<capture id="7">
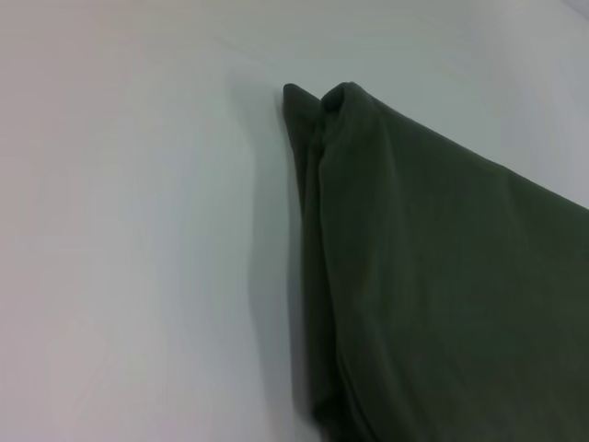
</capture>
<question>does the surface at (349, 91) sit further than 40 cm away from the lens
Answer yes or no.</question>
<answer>No.</answer>
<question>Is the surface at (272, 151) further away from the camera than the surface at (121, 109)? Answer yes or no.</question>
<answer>Yes.</answer>
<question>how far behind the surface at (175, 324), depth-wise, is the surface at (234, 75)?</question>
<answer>Approx. 10.3 cm.</answer>
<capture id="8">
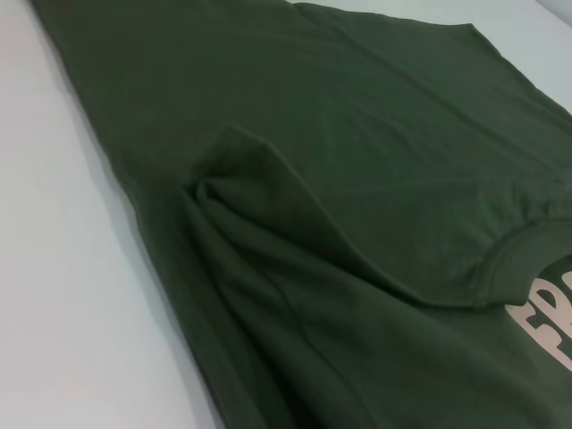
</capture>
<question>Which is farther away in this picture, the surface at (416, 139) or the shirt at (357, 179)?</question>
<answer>The surface at (416, 139).</answer>
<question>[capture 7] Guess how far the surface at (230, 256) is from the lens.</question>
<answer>Approx. 22.1 cm.</answer>
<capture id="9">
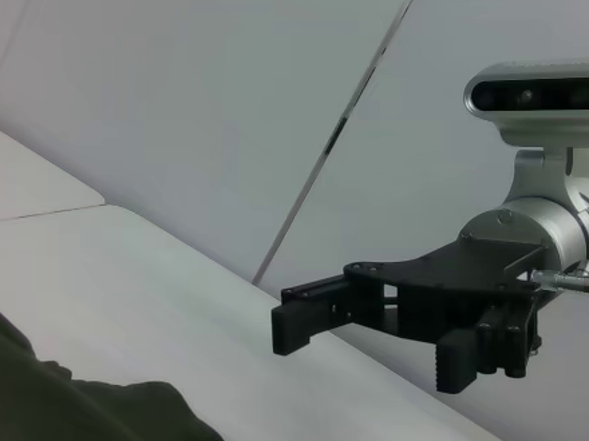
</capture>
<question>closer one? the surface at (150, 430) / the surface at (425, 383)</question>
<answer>The surface at (150, 430).</answer>
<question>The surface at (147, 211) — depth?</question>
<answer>Approx. 82.5 cm.</answer>
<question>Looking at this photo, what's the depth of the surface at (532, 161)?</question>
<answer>Approx. 46.3 cm.</answer>
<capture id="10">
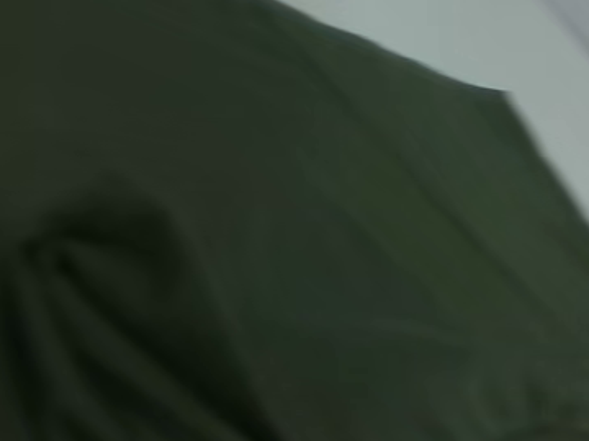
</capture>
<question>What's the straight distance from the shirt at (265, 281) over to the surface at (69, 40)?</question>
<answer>Approx. 13.3 cm.</answer>
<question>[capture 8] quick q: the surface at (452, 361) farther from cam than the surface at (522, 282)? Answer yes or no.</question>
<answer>No.</answer>
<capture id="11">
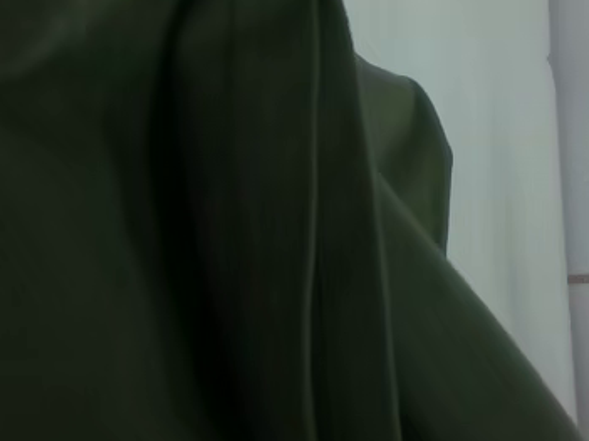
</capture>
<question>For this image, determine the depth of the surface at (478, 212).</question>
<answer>Approx. 54.8 cm.</answer>
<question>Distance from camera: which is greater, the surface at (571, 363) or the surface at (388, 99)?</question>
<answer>The surface at (571, 363).</answer>
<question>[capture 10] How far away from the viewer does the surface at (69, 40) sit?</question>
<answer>Approx. 41.1 cm.</answer>
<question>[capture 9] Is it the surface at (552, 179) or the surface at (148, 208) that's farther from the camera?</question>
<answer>The surface at (148, 208).</answer>
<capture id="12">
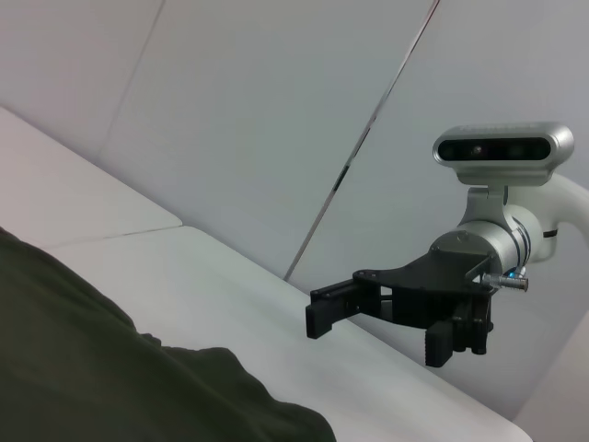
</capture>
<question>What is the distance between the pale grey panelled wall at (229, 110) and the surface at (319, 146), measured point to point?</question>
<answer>Approx. 14.2 cm.</answer>
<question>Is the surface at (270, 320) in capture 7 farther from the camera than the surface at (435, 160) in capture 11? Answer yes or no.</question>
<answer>No.</answer>
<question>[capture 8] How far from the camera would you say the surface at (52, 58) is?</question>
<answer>Approx. 32.3 cm.</answer>
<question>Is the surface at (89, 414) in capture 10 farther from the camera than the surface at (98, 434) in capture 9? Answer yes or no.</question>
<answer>No.</answer>
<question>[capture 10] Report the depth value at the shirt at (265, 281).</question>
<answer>Approx. 37.8 cm.</answer>
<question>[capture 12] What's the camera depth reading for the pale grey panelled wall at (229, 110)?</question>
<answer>Approx. 80.2 cm.</answer>
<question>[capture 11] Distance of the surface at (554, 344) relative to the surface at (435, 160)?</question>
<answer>Approx. 32.9 cm.</answer>
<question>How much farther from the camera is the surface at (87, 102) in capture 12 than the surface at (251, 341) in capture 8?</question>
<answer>63.9 cm.</answer>
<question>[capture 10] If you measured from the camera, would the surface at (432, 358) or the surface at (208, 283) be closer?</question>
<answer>The surface at (208, 283).</answer>
